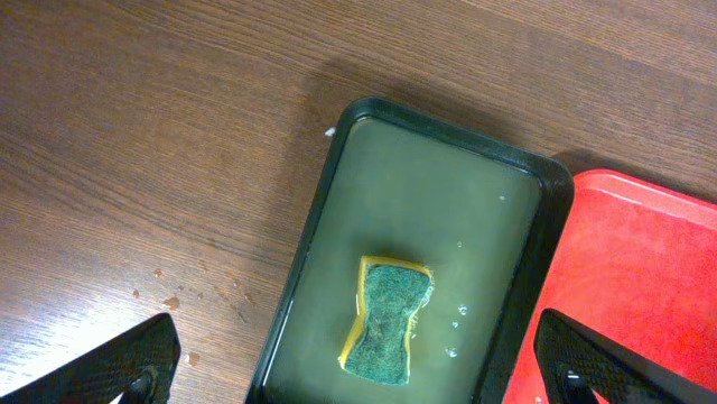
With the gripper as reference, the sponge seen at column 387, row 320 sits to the right.
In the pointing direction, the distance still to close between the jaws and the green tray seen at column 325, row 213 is 203 mm.
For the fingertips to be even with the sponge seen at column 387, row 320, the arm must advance 51 mm.
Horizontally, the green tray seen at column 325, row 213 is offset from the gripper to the left.
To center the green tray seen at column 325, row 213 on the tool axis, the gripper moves 29 mm to the left and 72 mm down.
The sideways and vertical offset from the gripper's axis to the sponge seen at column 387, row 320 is 13 mm to the right and 45 mm down.
